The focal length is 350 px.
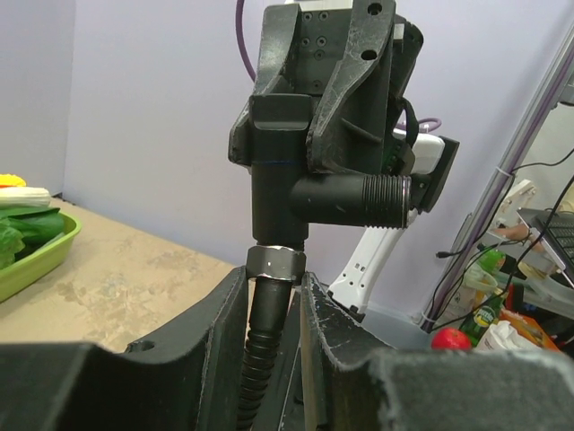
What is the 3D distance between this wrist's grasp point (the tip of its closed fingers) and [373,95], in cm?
10.8

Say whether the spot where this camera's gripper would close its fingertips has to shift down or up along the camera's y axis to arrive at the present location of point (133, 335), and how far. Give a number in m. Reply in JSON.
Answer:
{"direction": "down", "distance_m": 0.170}

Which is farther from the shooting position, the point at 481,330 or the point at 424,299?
the point at 424,299

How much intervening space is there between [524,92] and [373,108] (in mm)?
688

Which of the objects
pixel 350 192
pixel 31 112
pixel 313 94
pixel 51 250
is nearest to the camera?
pixel 350 192

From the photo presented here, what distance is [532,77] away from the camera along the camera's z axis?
0.682 metres

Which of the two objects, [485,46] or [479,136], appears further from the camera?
[479,136]

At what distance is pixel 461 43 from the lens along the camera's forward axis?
68.5cm

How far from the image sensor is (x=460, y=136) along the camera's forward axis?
739 mm

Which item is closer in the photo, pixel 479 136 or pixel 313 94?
pixel 313 94

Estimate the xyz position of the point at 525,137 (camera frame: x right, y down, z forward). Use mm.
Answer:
(469, -162, 698)

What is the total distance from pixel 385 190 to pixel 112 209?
0.990 metres

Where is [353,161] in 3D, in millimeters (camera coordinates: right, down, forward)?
(32, -30, 182)

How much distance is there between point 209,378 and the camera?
0.235ft

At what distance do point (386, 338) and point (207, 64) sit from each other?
2.423 feet

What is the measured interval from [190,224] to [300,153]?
84.5 centimetres

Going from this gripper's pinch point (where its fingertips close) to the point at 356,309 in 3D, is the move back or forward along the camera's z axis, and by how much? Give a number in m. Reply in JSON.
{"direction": "forward", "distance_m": 0.407}

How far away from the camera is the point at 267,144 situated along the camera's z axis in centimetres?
13.1

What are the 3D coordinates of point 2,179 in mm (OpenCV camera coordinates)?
(-568, -77, 676)

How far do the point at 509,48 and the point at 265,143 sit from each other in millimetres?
757

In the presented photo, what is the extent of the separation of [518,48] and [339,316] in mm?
800

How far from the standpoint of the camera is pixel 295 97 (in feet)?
0.424

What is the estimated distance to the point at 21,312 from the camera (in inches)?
21.61

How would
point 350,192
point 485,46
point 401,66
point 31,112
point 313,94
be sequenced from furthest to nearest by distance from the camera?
point 31,112 → point 485,46 → point 401,66 → point 313,94 → point 350,192

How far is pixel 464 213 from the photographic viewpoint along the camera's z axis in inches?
31.08

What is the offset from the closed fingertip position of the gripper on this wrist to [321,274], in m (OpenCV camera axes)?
(0.083, 0.121, 0.761)

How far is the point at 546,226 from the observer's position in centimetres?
57.2
